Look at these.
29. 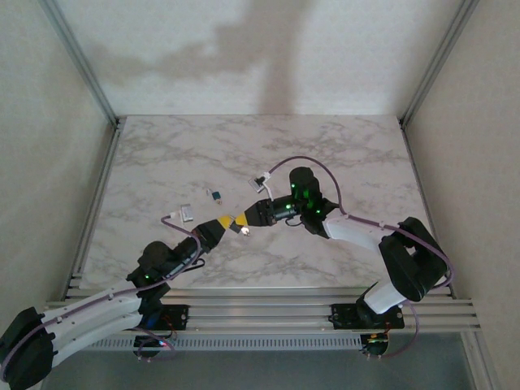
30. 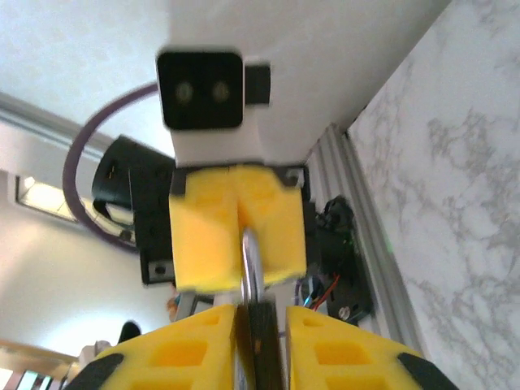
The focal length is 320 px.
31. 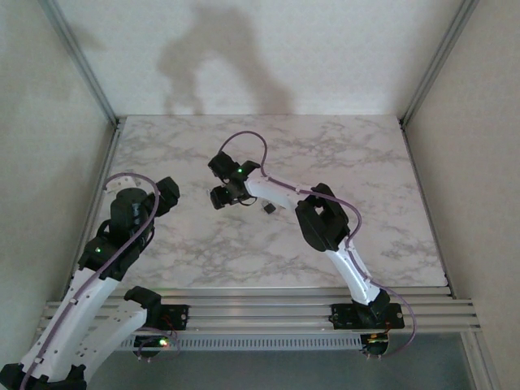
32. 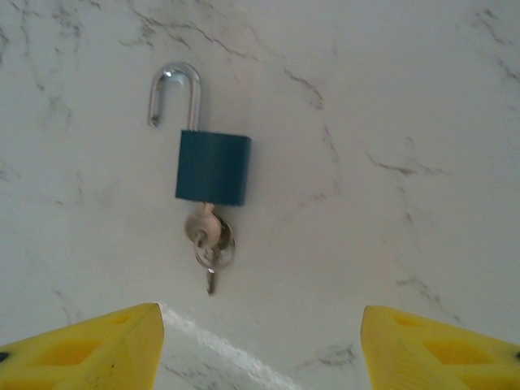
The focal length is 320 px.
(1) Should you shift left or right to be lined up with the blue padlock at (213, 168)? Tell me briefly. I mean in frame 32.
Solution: That's left.
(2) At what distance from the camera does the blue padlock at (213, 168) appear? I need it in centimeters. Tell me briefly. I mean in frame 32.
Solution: The camera is 10.9 cm from the blue padlock at (213, 168).
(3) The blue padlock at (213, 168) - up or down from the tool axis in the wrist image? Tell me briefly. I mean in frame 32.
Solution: In the picture, up.
